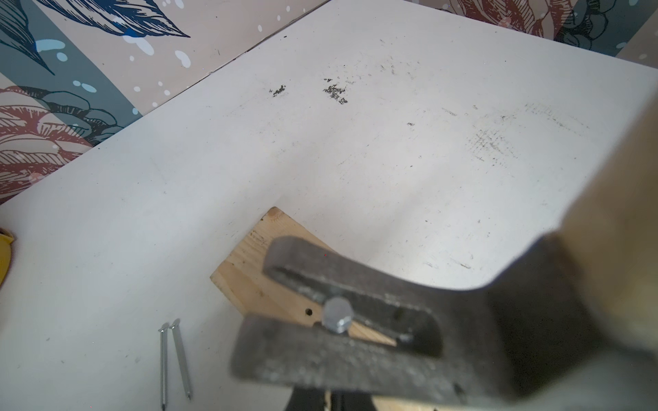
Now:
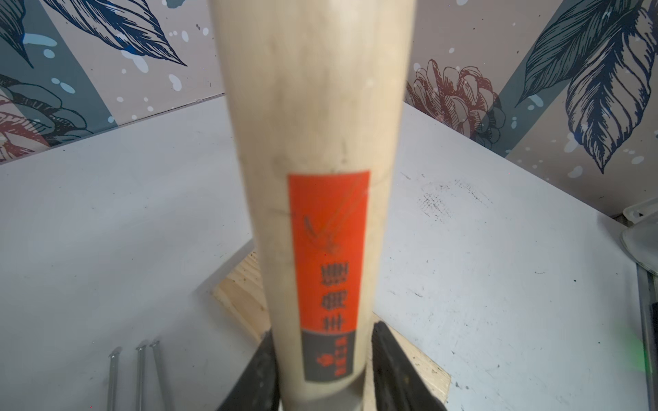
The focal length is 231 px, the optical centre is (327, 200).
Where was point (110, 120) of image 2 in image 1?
[135, 112]
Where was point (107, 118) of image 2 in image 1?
[131, 110]
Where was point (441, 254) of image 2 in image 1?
[501, 211]
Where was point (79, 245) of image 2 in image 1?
[113, 235]
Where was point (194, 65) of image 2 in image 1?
[196, 34]
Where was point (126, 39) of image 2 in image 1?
[124, 22]
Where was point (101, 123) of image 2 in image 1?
[128, 117]
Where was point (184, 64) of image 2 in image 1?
[186, 35]
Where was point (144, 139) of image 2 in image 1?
[161, 124]
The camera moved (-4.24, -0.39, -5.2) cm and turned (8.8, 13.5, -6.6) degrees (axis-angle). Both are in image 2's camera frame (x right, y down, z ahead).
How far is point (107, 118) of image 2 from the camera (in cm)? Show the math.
Same point in image 1: (131, 110)
Lens distortion: small
Without the rotation = (131, 110) rotated by (-8.8, -13.5, 6.6) degrees = (44, 102)
Disparity in x = 44 − 107 = -63 px
Pixels from centre = 44 − 327 = -283 px
Depth = (focal length × move right − pixels from centre × move ahead) / disparity = (231 × (-4.24) − (-283) × (-5.2)) / (-63) = (-979.44 − 1471.6) / (-63) = -2451.04 / (-63) = 38.9 cm
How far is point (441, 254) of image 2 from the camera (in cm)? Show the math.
Same point in image 1: (501, 211)
Lens distortion: small
Without the rotation = (501, 211) rotated by (-8.8, -13.5, 6.6) degrees = (426, 258)
Disparity in x = 426 − 441 = -15 px
Pixels from centre = 426 − 327 = 99 px
Depth = (focal length × move right − pixels from centre × move ahead) / disparity = (231 × (-4.24) − 99 × (-5.2)) / (-15) = (-979.44 − (-514.8)) / (-15) = -464.64 / (-15) = 31.0 cm
